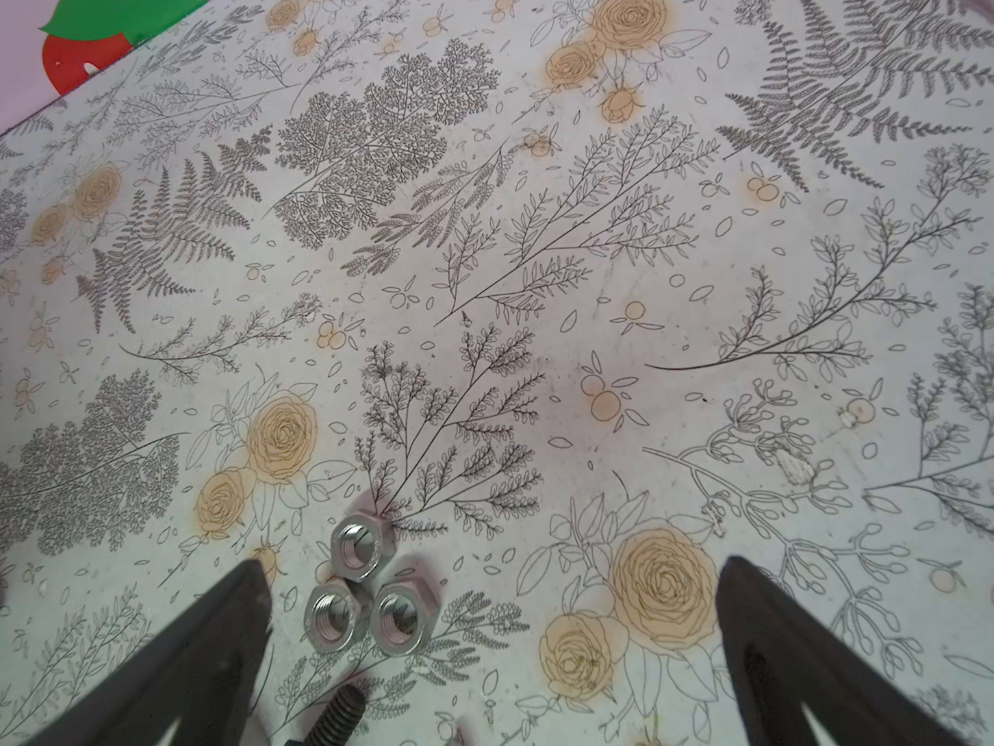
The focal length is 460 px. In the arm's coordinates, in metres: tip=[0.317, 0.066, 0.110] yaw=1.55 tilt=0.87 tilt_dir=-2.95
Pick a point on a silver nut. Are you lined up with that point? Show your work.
Silver nut: pixel (407, 607)
Where the gripper would land if lowered vertically: (556, 559)
Offset right in the image ~ -0.063 m
Offset up in the image ~ -0.018 m
Image right, in the arm's axes = (cos(yaw), sin(yaw)) = (cos(1.55), sin(1.55)) = (0.021, 1.000)
Image up, in the arm's axes = (-sin(yaw), cos(yaw)) = (-1.000, 0.021)
Move = offset right * image right + offset up * image up = -0.063 * (0.021, 1.000) + (-0.018) * (-1.000, 0.021) = (0.017, -0.063) m
Target = tip + move = (0.317, 0.066) + (0.017, -0.063) = (0.334, 0.003) m
Distance to move = sqrt(0.017**2 + (-0.063)**2) = 0.065 m
Lined up (within 0.02 m)? 0.065 >= 0.02, so no
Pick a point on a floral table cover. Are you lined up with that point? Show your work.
Floral table cover: pixel (617, 251)
Where the gripper would land if lowered vertically: (556, 559)
Offset right in the image ~ 0.036 m
Offset up in the image ~ 0.125 m
Image right, in the arm's axes = (cos(yaw), sin(yaw)) = (cos(1.55), sin(1.55)) = (0.021, 1.000)
Image up, in the arm's axes = (-sin(yaw), cos(yaw)) = (-1.000, 0.021)
Move = offset right * image right + offset up * image up = 0.036 * (0.021, 1.000) + 0.125 * (-1.000, 0.021) = (-0.124, 0.039) m
Target = tip + move = (0.317, 0.066) + (-0.124, 0.039) = (0.193, 0.105) m
Distance to move = sqrt((-0.124)**2 + 0.039**2) = 0.130 m
Lined up (within 0.02 m)? 0.130 >= 0.02, so no
